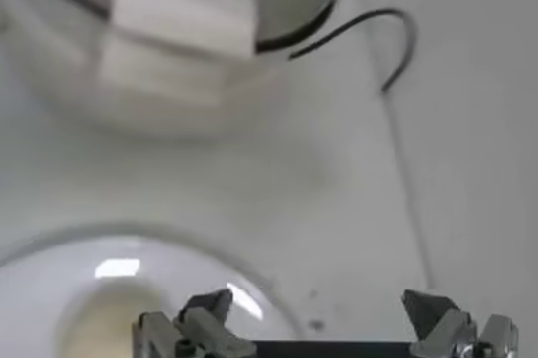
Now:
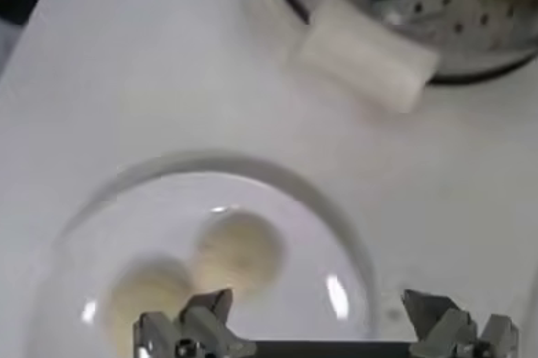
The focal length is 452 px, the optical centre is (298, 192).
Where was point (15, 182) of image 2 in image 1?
out of view
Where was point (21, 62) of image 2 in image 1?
out of view
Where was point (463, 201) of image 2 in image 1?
[342, 190]
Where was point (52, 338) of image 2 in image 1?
out of view
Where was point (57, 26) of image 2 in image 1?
out of view
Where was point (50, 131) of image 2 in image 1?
out of view
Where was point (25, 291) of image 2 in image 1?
out of view
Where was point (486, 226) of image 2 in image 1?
[370, 209]
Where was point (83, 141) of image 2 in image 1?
out of view
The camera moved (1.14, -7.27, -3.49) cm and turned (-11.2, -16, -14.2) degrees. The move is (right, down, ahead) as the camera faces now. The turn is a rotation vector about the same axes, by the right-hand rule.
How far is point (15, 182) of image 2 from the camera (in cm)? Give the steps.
Match in image 1: out of view, so can't triangulate
Estimated depth ≈ 40.2 cm
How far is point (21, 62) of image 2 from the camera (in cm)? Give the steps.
Match in image 1: out of view, so can't triangulate
Estimated depth ≈ 41.0 cm
